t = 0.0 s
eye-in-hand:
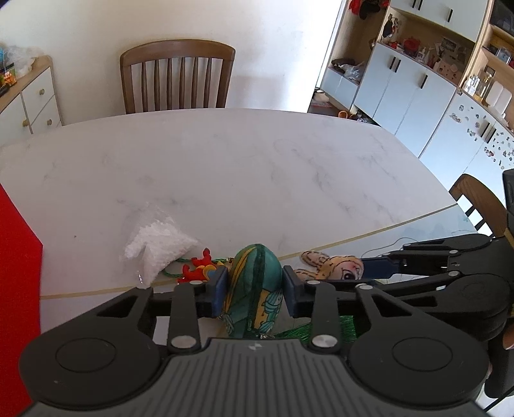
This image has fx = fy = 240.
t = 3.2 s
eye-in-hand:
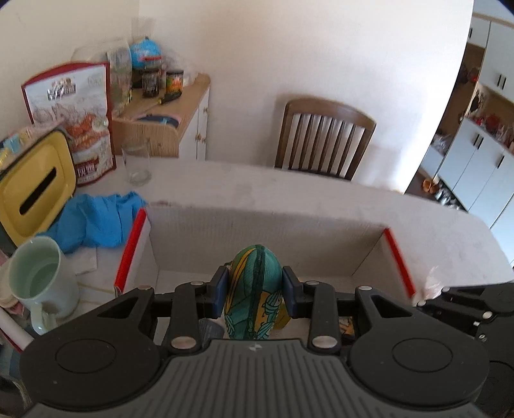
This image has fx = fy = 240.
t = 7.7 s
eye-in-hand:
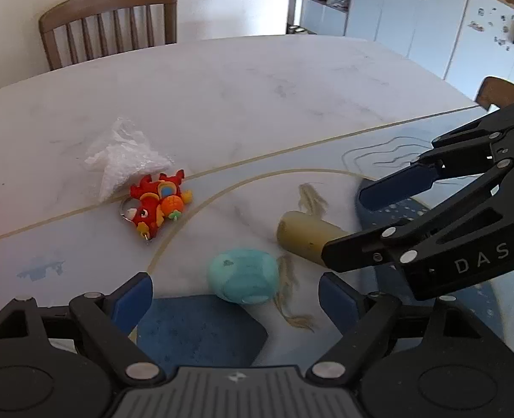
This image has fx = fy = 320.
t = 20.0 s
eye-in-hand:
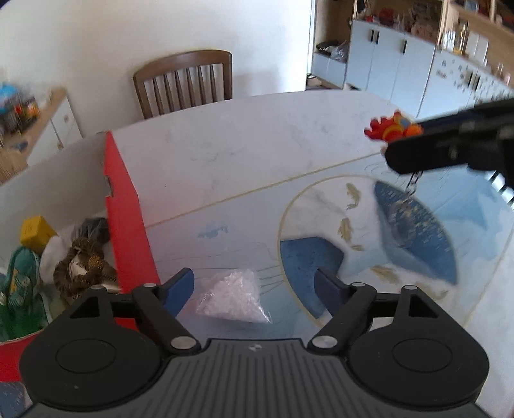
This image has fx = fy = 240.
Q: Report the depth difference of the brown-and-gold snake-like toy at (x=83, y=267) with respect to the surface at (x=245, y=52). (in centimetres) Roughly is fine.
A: About -83 cm
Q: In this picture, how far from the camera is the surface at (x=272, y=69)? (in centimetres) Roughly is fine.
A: About 115 cm
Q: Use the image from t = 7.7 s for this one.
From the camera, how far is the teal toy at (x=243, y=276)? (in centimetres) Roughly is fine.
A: About 16 cm
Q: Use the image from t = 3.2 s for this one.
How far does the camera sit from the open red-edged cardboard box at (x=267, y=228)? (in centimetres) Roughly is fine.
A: About 25 cm
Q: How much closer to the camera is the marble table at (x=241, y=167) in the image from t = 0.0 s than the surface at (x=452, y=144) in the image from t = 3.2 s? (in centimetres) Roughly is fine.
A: 158 cm
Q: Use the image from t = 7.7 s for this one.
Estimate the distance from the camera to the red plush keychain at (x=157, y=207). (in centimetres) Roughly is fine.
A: About 20 cm
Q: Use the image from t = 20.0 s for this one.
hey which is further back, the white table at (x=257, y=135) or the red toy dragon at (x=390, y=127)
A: The white table
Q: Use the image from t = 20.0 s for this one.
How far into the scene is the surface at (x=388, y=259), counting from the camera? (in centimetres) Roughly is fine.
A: About 24 cm
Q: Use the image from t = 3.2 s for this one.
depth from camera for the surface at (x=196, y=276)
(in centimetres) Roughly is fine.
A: About 29 cm
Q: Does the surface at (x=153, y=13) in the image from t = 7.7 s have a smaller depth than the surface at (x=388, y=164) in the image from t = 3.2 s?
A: Yep
